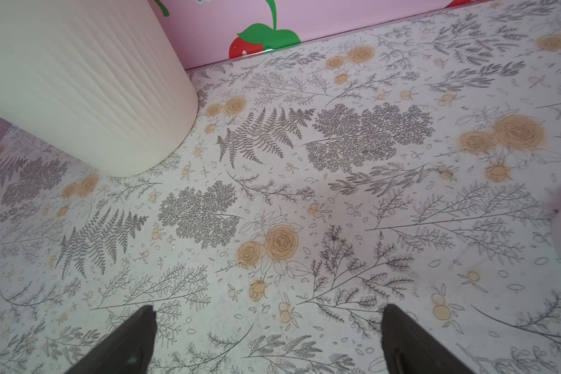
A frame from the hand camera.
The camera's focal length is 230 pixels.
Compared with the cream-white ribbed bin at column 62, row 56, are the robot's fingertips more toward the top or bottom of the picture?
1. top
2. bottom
2
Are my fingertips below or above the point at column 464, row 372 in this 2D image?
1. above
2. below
1
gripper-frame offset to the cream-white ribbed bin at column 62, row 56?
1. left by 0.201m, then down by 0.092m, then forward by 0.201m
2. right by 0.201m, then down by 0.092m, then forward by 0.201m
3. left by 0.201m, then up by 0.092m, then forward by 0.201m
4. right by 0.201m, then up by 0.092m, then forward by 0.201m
3
